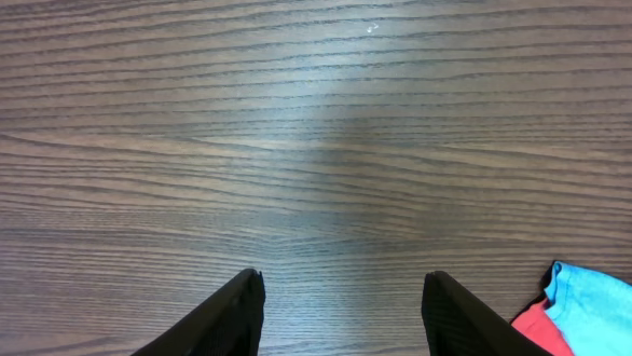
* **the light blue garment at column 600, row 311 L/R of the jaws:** Right.
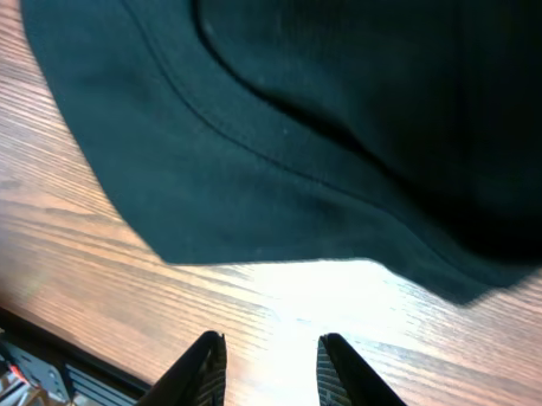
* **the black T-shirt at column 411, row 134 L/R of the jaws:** Right.
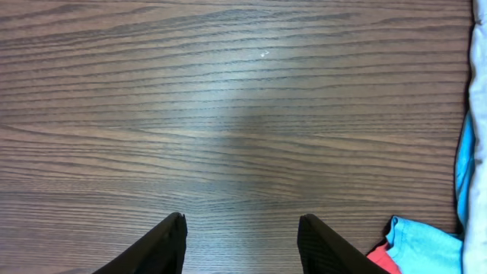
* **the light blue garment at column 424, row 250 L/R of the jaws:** Right.
